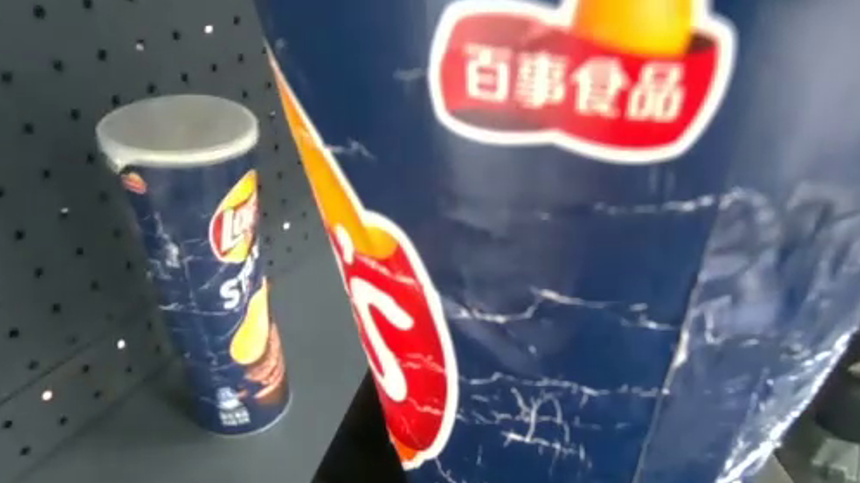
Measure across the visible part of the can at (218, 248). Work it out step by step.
True span ≈ 20.8 cm
Edge pixels: (166, 97), (277, 419)
Span in pixels = √((277 − 166)² + (419 − 97)²) = 341 px
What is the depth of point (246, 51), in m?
0.39
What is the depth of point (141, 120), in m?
0.28
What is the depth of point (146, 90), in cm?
32.9
